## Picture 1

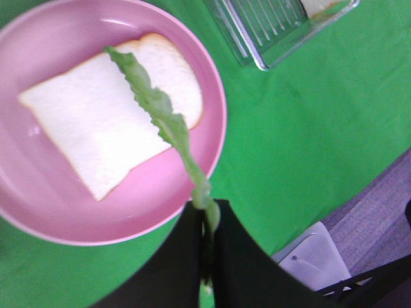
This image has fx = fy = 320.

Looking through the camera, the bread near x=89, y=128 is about 26.0 centimeters away.
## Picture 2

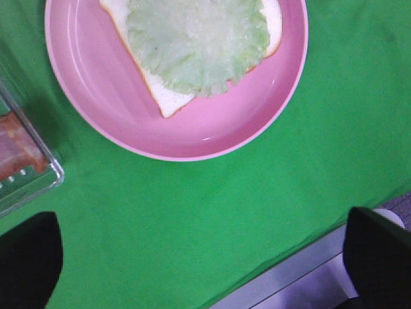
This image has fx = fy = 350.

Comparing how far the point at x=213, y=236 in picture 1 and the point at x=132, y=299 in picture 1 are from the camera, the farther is the point at x=213, y=236 in picture 1.
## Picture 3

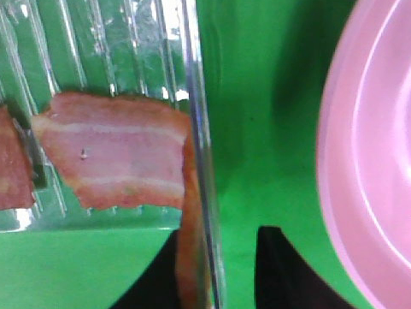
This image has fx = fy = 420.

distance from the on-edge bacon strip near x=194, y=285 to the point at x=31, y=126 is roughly 10.9 centimeters
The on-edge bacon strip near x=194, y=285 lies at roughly 8.7 centimeters from the camera.
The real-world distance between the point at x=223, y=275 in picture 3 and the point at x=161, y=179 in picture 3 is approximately 5.8 centimeters.
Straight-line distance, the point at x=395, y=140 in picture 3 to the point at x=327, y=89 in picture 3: 4.7 centimeters.
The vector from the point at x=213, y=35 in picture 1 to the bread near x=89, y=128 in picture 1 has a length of 15.3 centimeters.
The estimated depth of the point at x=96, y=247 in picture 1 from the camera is 29.8 centimeters.
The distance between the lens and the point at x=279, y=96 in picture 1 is 35.8 centimeters.
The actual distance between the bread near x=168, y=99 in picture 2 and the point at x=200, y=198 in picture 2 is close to 10.6 centimeters.
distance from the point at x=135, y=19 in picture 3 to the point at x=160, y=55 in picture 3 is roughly 1.5 centimeters
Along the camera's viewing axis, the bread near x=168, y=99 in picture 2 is 29.5 centimeters out.
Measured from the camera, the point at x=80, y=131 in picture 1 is 25.8 centimeters away.
